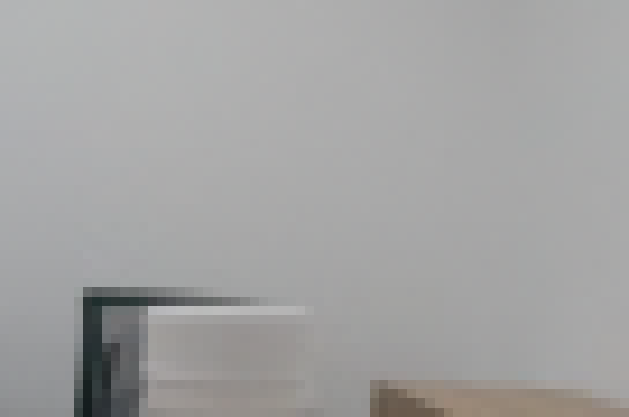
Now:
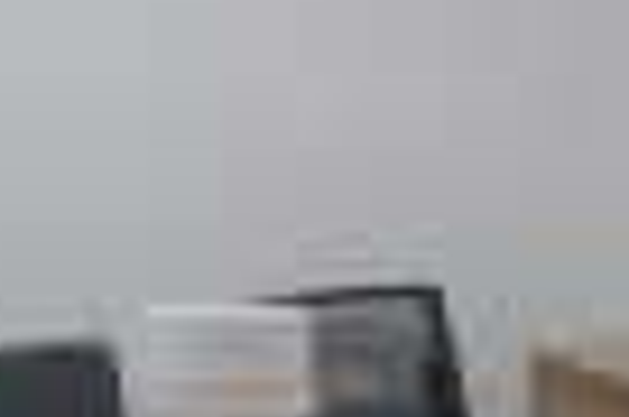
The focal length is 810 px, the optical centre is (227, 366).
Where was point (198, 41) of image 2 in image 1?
[123, 45]
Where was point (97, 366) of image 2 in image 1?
out of view
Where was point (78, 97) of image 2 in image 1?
[2, 77]
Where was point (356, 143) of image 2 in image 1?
[251, 165]
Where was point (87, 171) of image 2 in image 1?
out of view
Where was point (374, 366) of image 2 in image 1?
hidden
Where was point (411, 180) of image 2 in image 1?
[297, 208]
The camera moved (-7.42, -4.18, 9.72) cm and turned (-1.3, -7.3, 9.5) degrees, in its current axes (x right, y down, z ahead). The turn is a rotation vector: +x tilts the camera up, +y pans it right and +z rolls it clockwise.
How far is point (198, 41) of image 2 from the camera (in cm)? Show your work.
Same point in image 1: (123, 45)
Lens distortion: too large to triangulate
Estimated depth ≈ 164.8 cm
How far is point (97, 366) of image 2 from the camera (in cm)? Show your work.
Same point in image 1: out of view, so can't triangulate
Estimated depth ≈ 152.8 cm
